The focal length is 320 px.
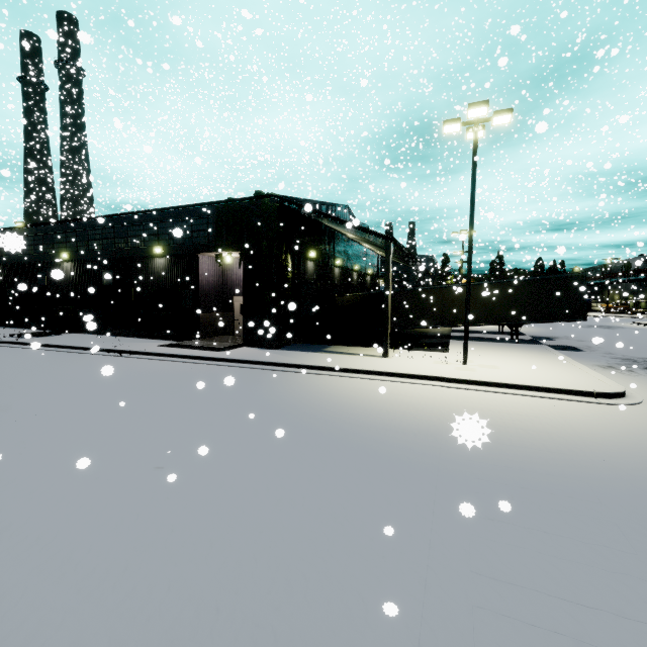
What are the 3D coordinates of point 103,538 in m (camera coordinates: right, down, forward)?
(-2.77, 2.70, 4.07)

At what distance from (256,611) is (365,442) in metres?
4.00

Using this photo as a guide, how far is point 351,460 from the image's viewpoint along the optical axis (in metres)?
6.07

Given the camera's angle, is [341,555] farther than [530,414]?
No

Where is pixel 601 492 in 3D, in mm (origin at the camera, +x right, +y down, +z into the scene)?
(4410, 2691, 5141)

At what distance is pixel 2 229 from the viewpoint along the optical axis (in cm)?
2470

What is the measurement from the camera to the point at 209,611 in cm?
314

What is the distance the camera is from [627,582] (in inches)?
138

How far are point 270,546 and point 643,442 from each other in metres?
8.14

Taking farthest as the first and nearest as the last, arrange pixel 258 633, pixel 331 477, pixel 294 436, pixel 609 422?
pixel 609 422 > pixel 294 436 > pixel 331 477 > pixel 258 633

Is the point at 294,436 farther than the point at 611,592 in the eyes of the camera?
Yes

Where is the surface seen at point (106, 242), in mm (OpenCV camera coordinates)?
(-14485, -5436, 21609)

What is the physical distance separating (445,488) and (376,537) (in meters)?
1.68

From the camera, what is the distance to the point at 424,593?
3354 millimetres

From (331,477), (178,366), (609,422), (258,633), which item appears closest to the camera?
(258,633)

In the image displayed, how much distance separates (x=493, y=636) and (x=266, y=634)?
206 centimetres

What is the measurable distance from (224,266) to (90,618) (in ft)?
62.0

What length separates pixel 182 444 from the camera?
6664mm

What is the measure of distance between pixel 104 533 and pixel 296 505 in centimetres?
248

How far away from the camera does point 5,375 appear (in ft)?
39.8

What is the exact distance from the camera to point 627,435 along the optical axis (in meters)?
7.34

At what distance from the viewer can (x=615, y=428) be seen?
7730 mm

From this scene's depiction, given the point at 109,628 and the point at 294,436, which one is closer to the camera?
the point at 109,628
